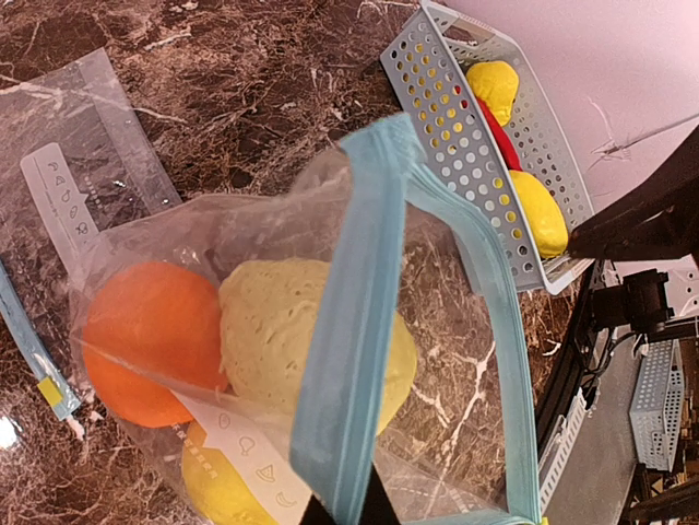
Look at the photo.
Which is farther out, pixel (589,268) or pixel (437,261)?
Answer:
My answer is pixel (589,268).
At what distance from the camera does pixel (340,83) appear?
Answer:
Its depth is about 31.7 cm.
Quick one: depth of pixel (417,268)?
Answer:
It's roughly 31.3 cm from the lens.
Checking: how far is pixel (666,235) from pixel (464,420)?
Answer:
24.6 cm
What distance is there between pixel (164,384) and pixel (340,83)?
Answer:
Around 28.8 cm, point to point.
